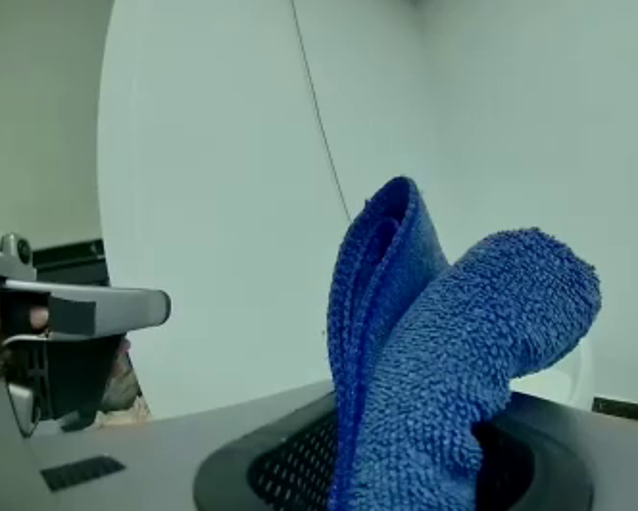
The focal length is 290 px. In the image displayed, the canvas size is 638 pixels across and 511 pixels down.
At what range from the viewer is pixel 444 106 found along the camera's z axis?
1.462m

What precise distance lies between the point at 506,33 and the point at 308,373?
6.123ft

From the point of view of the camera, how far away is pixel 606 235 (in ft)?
2.755

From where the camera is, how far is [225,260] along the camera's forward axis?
1.029 metres

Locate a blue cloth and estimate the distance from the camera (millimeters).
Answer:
(431, 369), 63 millimeters

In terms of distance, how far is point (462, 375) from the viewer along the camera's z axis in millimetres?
59

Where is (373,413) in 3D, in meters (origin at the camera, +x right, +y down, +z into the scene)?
(0.012, 0.039, 0.066)

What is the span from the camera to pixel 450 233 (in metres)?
1.503

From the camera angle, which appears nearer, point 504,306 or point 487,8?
point 504,306

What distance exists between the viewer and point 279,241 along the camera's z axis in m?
1.108

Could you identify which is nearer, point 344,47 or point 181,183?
point 181,183

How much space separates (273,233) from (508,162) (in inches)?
45.95

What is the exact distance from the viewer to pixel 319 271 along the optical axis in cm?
117.3

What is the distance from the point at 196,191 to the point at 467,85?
4.712 ft

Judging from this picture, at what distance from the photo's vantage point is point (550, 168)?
101.3cm

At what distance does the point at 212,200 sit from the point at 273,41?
0.728 m

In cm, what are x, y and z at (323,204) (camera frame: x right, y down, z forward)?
(1.6, -20.7, 118.6)
